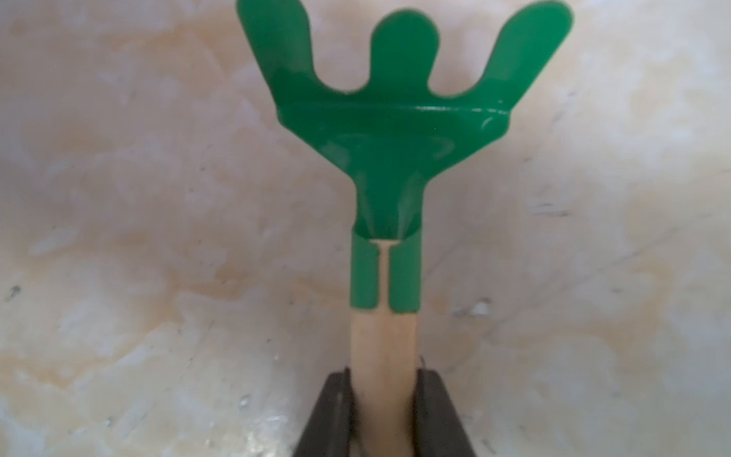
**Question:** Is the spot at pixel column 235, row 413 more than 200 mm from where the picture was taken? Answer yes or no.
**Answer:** No.

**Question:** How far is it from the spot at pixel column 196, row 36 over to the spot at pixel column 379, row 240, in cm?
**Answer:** Roughly 11.8 cm.

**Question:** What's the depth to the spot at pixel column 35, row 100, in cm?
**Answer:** Close to 13.9 cm.

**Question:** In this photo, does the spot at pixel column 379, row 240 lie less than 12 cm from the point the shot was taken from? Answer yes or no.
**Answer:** Yes.

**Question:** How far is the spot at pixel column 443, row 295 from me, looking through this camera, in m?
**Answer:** I'd say 0.129 m.

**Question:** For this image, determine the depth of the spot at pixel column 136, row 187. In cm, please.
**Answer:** 13.5 cm or so.

